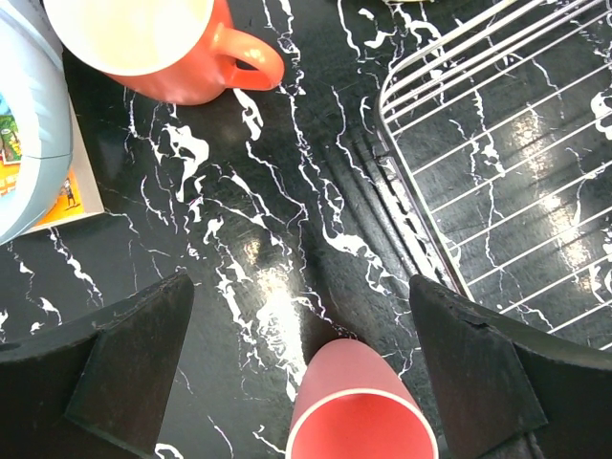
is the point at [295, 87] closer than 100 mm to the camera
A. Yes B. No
B

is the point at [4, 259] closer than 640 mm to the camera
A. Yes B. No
A

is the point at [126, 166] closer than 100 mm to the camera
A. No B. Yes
A

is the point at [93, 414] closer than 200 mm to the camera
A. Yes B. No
A

